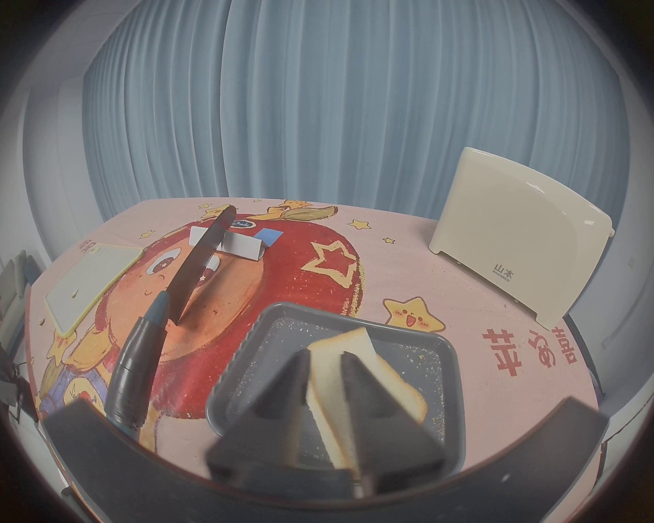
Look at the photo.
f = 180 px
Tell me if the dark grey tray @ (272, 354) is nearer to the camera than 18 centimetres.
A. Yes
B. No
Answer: A. Yes
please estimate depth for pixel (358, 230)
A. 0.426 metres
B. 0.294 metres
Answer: B. 0.294 metres
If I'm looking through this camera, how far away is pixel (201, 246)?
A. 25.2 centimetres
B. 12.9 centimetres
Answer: B. 12.9 centimetres
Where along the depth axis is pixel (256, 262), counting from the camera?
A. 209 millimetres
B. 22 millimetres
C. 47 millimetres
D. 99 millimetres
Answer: A. 209 millimetres
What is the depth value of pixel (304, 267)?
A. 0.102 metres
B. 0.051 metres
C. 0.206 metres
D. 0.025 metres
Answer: C. 0.206 metres
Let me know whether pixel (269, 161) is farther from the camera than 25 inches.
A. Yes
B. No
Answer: A. Yes
